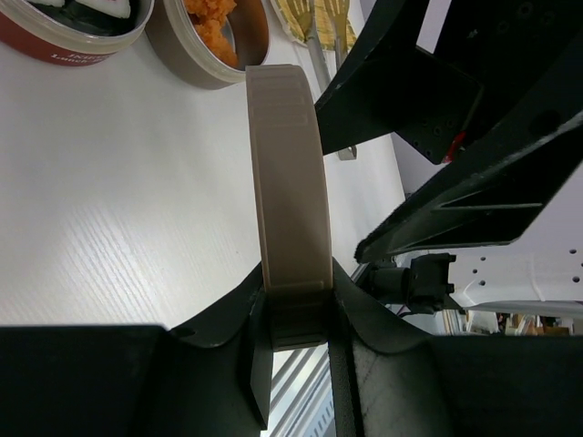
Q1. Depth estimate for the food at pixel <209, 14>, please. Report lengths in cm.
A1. 33.0 cm.

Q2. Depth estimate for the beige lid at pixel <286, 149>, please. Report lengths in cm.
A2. 10.1 cm.

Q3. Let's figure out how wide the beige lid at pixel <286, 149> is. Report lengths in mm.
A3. About 20 mm, judging by the image.

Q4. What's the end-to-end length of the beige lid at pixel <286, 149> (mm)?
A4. Maybe 92 mm.

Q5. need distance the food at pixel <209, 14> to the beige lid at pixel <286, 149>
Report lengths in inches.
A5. About 11.7 in, straight-line.

